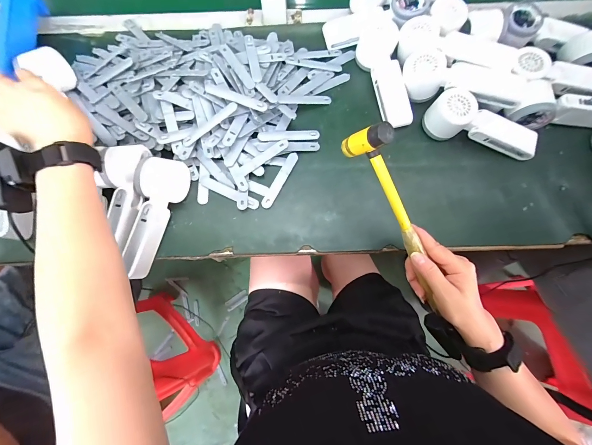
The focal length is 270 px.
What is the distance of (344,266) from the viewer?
63.0 cm

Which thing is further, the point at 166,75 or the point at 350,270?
the point at 350,270

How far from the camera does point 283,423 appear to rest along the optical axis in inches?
23.61

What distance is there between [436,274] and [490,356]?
0.385ft

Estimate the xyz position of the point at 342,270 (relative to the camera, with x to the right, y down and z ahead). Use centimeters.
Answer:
(10.9, 11.1, 63.2)

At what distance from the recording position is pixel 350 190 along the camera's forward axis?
0.415 m

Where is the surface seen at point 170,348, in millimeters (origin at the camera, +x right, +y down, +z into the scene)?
(-475, 475, 1036)

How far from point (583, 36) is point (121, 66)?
733 mm

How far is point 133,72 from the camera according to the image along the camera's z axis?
1.443ft

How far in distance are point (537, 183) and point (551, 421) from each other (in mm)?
324

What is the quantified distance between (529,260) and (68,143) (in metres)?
0.853

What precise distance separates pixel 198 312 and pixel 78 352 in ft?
2.972

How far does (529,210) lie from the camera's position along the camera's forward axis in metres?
0.397

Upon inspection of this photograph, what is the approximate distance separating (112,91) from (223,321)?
875 millimetres

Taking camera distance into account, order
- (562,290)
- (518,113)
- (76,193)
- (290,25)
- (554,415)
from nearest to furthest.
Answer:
(76,193) → (554,415) → (518,113) → (290,25) → (562,290)

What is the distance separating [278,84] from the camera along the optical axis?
1.411ft

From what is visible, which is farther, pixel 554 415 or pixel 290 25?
pixel 290 25

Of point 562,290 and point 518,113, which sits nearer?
point 518,113

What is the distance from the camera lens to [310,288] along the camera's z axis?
1.915ft

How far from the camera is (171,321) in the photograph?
91.7 cm

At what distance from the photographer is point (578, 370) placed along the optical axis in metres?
0.608

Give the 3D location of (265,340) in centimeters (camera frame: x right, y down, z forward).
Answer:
(-5.3, 20.6, 48.1)

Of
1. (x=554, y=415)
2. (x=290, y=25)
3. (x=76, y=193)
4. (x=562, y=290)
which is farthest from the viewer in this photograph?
(x=562, y=290)
